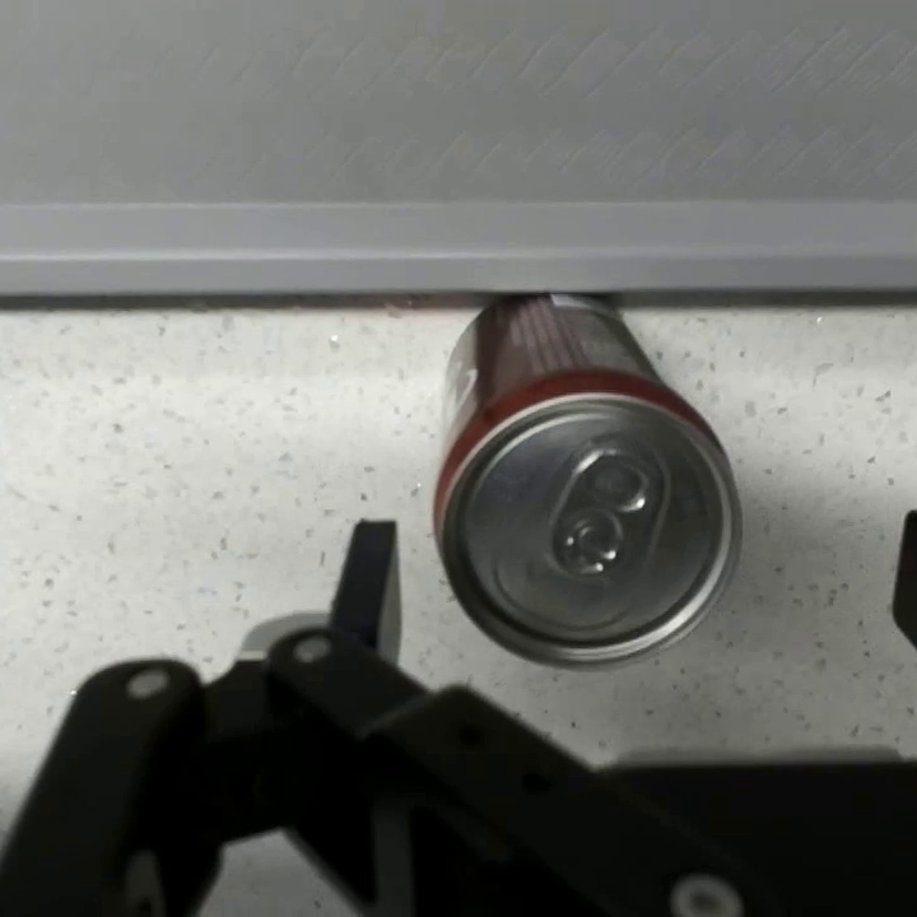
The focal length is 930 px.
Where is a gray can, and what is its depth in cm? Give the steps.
Position in the image: (587, 526)
Edges: (442, 467), (736, 499)
Size in pixels = sqrt((736 - 442)**2 + (499 - 467)**2) = 296 px
True size ~ 5.3 cm
Distance from the camera = focal length * true size / size in pixels = 930 * 5.3 / 296 = 16.7 cm
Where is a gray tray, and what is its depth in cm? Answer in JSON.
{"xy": [4, 144], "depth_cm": 24.0}
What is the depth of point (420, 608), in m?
0.288
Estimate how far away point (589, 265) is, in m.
0.237
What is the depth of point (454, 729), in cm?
9.1
